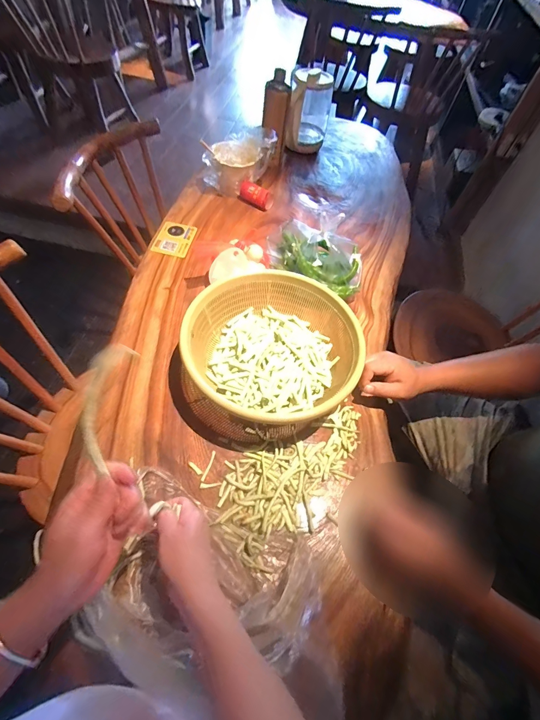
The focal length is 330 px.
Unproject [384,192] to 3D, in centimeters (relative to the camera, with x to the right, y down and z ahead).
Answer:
(37.8, -55.3, 108.3)

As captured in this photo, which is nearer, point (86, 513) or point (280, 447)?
point (86, 513)

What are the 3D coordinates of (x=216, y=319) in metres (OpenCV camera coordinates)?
(-0.108, -0.082, 0.667)

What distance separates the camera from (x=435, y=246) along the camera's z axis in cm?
188.1

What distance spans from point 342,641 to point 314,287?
1.884 ft

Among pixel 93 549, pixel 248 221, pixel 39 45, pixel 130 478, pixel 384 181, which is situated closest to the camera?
pixel 93 549

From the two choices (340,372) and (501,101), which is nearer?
(340,372)

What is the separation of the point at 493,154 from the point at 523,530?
1830mm

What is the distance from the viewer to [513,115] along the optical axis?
1561mm

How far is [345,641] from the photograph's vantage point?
45.0cm

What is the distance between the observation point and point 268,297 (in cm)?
70.0

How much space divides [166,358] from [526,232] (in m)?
1.451

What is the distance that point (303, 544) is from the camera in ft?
1.616

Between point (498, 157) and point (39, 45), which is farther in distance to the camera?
point (39, 45)

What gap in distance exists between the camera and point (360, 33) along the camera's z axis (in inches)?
70.02

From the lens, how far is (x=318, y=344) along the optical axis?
67.0cm

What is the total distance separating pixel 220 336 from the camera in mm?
680

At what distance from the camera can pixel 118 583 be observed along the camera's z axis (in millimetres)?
461

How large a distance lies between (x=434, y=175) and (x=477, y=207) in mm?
527

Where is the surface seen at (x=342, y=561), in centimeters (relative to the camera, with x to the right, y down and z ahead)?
(11.1, 30.9, 50.3)

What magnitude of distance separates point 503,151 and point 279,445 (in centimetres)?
192.9

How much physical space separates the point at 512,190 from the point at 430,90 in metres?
0.795

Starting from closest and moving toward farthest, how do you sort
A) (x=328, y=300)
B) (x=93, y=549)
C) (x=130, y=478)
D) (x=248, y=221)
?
(x=93, y=549)
(x=130, y=478)
(x=328, y=300)
(x=248, y=221)
